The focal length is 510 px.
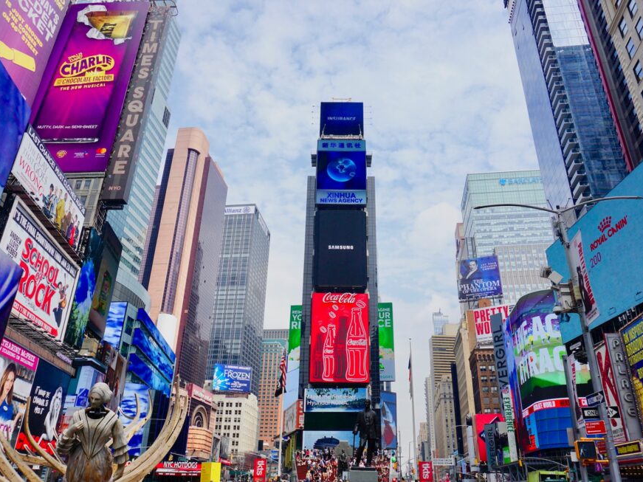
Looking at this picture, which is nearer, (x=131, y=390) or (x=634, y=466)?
(x=634, y=466)

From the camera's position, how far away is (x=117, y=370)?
6678cm

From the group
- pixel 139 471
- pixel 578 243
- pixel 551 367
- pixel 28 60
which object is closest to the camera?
pixel 139 471

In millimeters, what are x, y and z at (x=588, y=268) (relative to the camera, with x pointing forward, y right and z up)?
(47408, 25001, -2563)

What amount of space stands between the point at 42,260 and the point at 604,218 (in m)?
46.1

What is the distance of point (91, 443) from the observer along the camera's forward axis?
5512mm

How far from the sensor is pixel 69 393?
1980 inches

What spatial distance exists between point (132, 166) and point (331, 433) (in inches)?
1839

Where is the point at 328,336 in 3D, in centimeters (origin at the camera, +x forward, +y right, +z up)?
(7480, 110, -1411)

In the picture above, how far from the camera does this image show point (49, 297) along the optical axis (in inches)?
1493

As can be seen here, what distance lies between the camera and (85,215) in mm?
44197

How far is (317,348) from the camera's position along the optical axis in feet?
244

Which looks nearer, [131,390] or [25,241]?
[25,241]

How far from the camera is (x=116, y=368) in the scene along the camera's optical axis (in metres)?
66.5

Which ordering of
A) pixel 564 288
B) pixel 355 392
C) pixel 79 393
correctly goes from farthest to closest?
pixel 355 392 → pixel 79 393 → pixel 564 288

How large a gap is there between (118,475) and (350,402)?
70.8 metres

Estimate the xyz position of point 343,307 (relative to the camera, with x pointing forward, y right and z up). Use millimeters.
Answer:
(76589, 3353, -10008)

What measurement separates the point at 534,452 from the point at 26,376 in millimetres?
60640

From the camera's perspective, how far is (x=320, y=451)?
67069 mm

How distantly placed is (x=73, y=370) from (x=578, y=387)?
2054 inches

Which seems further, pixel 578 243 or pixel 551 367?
pixel 551 367

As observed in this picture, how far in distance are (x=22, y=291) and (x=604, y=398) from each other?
34705 mm

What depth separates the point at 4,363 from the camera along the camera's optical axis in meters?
33.5
